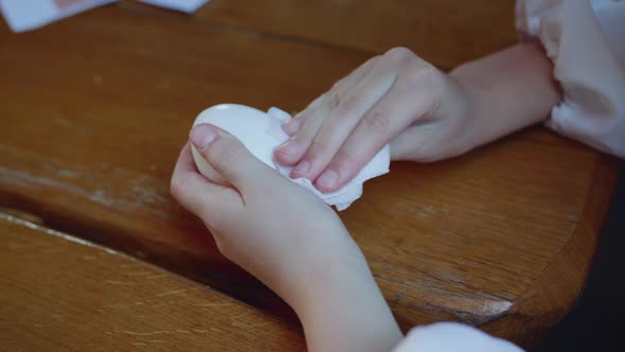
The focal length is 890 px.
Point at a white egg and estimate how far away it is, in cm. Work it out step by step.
Position in the image: (243, 129)
Edge pixels: (191, 146), (281, 127)
Size in pixels = sqrt((281 - 191)**2 + (146 - 127)**2) = 92 px
Actual size ~ 4.9 cm
Distance from the camera = focal length * actual size / size in pixels = 890 * 4.9 / 92 = 47.4 cm
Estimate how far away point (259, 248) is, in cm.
44.2
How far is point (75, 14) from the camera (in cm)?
64.6
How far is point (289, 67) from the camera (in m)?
0.584
